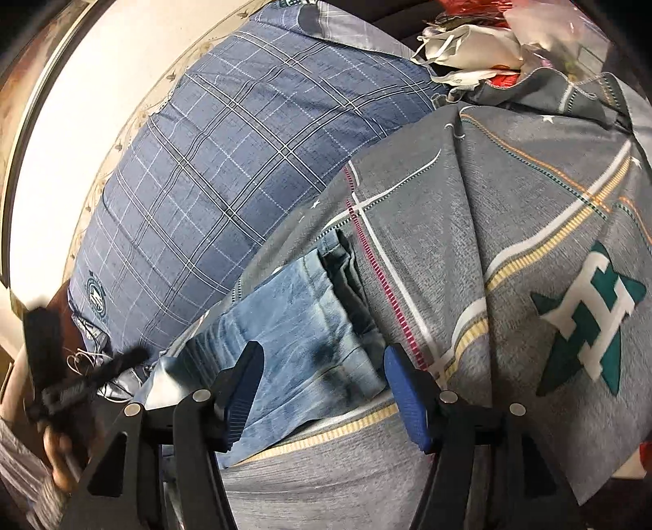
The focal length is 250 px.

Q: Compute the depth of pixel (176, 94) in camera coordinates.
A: approx. 399mm
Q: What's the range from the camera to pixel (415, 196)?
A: approx. 259mm
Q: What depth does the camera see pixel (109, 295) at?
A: approx. 586mm
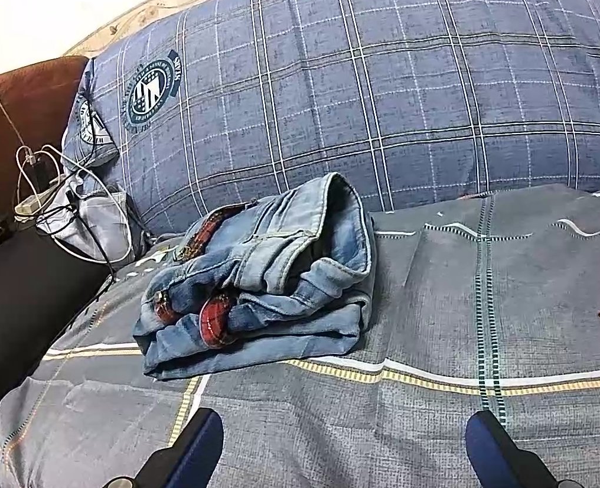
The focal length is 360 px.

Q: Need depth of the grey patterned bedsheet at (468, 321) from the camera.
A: approx. 245mm
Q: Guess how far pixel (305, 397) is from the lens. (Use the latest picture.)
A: approx. 226mm
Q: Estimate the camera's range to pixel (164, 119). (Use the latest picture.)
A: approx. 592mm
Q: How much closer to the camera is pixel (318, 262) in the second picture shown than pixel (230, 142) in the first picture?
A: 182mm
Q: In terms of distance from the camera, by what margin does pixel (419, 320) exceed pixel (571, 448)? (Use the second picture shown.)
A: approx. 122mm
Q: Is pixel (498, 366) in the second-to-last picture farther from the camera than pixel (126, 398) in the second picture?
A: no
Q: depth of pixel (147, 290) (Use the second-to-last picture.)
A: approx. 566mm
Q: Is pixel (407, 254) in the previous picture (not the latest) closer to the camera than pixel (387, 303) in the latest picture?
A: yes
